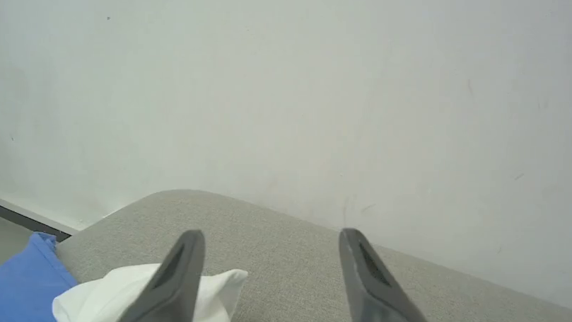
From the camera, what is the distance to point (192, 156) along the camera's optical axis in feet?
2.353

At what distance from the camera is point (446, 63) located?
20.20 inches

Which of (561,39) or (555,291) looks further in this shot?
(555,291)

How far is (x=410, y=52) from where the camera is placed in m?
0.524

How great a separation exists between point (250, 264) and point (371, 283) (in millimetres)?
297

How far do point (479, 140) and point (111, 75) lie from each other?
68.9 cm

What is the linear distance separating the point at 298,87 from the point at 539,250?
0.479 m

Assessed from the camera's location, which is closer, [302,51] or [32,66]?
[302,51]

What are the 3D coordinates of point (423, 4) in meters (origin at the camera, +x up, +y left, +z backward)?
(0.218, -0.192, -0.500)

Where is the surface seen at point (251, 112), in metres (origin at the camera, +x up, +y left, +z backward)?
(0.088, 0.064, -0.644)

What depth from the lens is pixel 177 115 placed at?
69.7 centimetres

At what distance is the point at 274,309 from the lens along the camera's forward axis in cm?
30.1

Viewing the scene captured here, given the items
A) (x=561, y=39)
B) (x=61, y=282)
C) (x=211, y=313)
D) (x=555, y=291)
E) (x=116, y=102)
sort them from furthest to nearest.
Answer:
(x=116, y=102)
(x=555, y=291)
(x=561, y=39)
(x=61, y=282)
(x=211, y=313)

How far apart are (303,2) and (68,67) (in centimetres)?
52.5

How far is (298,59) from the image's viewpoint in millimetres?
584

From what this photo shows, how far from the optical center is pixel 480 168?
0.544 meters

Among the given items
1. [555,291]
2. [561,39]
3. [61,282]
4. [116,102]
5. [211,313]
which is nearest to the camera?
[211,313]

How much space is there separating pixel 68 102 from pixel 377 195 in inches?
27.26

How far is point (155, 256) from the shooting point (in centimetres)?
34.9

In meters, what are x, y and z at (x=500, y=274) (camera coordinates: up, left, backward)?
(-0.196, -0.371, -0.582)

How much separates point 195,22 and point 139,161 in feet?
1.073

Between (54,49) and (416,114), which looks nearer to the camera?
(416,114)

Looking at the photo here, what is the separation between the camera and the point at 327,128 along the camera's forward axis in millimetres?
607
